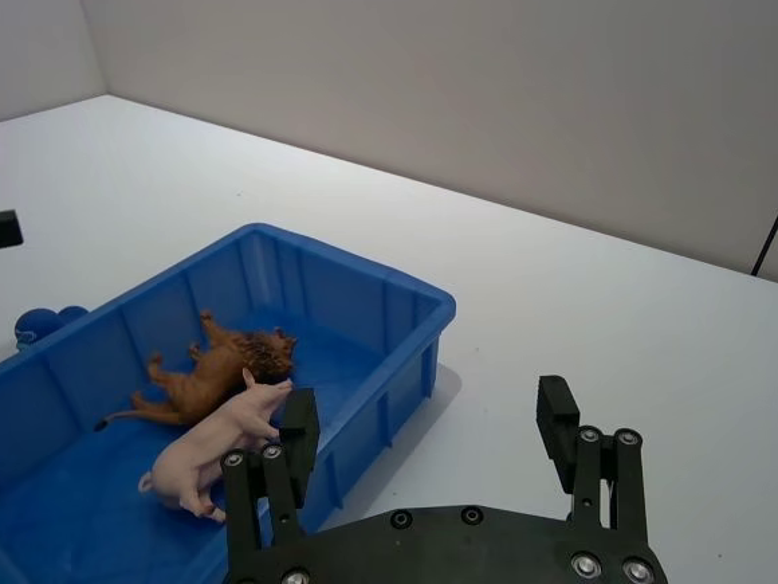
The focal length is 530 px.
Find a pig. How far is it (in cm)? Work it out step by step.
Pixel: (183, 473)
Edge pixels: (177, 507), (257, 383)
Apparent size = sqrt((257 - 177)^2 + (507 - 383)^2) = 148 px
Actual size ≈ 7.9 cm
Distance from the camera = focal length * actual size / apparent size = 530 * 7.9 / 148 = 28.3 cm
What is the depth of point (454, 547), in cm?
10.5
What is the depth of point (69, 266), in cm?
47.8
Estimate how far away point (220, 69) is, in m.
0.718
